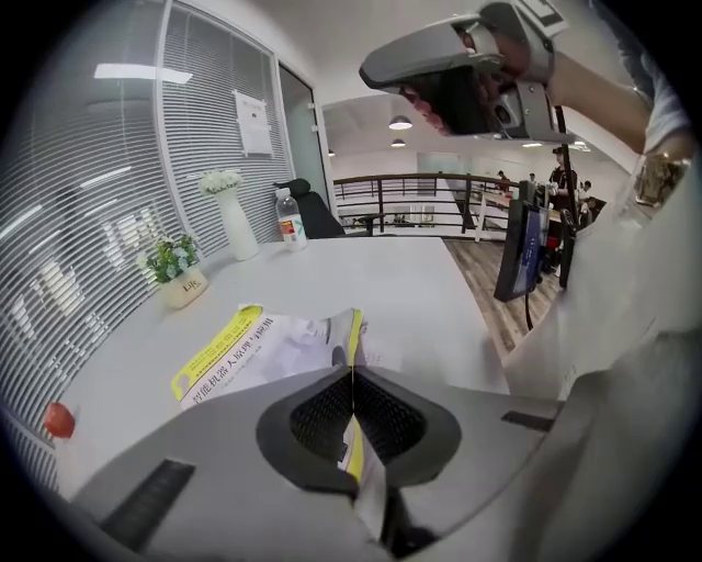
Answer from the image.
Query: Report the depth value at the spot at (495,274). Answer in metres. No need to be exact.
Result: 1.58 m
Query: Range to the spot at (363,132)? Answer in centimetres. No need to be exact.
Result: 344 cm
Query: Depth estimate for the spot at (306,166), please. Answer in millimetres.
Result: 1858 mm
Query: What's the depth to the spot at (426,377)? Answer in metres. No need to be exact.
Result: 0.16 m
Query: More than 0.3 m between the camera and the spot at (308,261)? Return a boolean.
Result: true
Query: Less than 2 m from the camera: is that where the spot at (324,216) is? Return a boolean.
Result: true
